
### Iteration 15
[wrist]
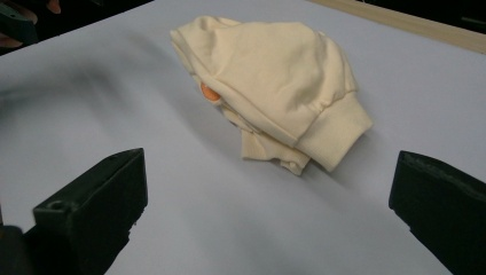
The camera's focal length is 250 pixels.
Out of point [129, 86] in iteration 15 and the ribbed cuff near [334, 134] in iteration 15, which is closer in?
ribbed cuff near [334, 134] in iteration 15

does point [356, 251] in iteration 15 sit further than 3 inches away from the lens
yes


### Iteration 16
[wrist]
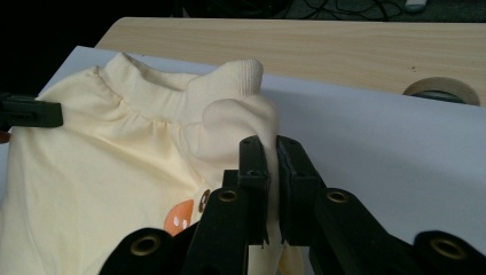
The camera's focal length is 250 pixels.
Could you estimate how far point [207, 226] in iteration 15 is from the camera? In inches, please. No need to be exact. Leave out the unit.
8

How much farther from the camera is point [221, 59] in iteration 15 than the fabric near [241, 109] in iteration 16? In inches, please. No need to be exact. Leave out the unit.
4

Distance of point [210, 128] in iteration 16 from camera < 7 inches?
yes

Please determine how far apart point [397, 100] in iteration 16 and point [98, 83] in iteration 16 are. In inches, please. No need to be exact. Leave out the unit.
10

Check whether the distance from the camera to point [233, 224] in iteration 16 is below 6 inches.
yes

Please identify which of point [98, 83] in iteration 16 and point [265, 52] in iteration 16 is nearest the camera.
point [98, 83] in iteration 16

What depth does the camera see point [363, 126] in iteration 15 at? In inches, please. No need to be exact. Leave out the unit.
8

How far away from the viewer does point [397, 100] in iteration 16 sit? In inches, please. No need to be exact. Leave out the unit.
7

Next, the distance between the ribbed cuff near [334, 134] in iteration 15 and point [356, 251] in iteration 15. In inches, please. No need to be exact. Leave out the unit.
3

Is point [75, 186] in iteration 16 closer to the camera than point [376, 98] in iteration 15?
yes

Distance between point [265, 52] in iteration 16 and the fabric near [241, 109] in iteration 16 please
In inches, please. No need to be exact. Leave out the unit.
8

